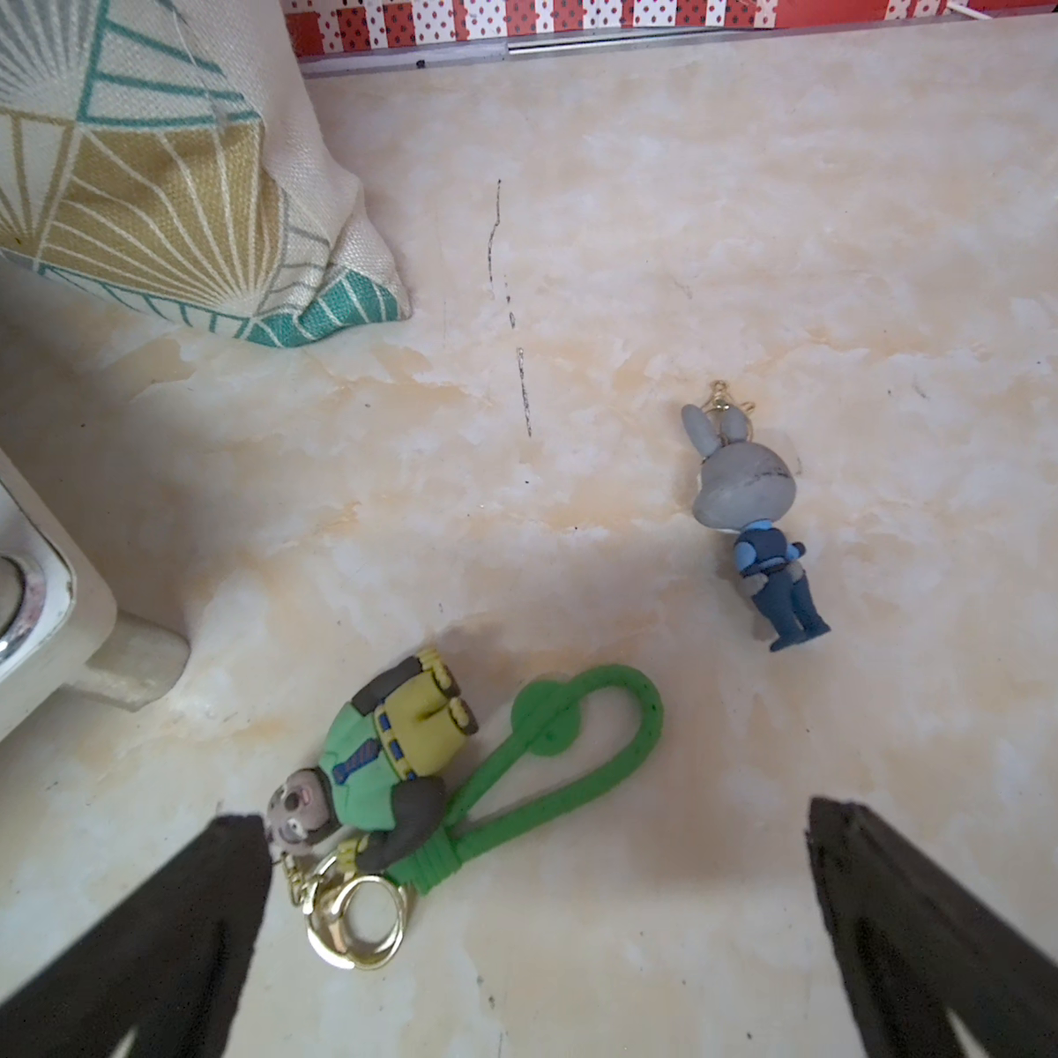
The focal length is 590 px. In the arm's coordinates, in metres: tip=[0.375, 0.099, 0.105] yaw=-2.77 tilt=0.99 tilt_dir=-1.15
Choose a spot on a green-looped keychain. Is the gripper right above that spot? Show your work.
Green-looped keychain: pixel (549, 703)
Spot straight below the gripper: (559, 871)
Offset right in the image ≈ -0.002 m
Offset up in the image ≈ 0.044 m
Image right, in the arm's axes = (cos(yaw), sin(yaw)) = (cos(-2.77), sin(-2.77)) = (-0.932, -0.363)
Image up, in the arm's axes = (-sin(yaw), cos(yaw)) = (0.363, -0.932)
Move = offset right * image right + offset up * image up = -0.002 * (-0.932, -0.363) + 0.044 * (0.363, -0.932) = (0.018, -0.040) m
Goal = tip + move = (0.375, 0.099) + (0.018, -0.040) = (0.393, 0.059) m
Distance to move = sqrt(0.018^2 + (-0.040)^2) = 0.044 m
Lined up (within 0.02 m)? 0.044 >= 0.02, so no
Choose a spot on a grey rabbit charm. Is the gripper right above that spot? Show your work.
Grey rabbit charm: pixel (743, 497)
Spot straight below the gripper: (559, 871)
Offset right in the image ≈ 0.063 m
Offset up in the image ≈ 0.100 m
Image right, in the arm's axes = (cos(yaw), sin(yaw)) = (cos(-2.77), sin(-2.77)) = (-0.932, -0.363)
Image up, in the arm's axes = (-sin(yaw), cos(yaw)) = (0.363, -0.932)
Move = offset right * image right + offset up * image up = 0.063 * (-0.932, -0.363) + 0.100 * (0.363, -0.932) = (-0.022, -0.116) m
Goal = tip + move = (0.375, 0.099) + (-0.022, -0.116) = (0.353, -0.017) m
Distance to move = sqrt((-0.022)^2 + (-0.116)^2) = 0.118 m
Lined up (within 0.02 m)? 0.118 >= 0.02, so no
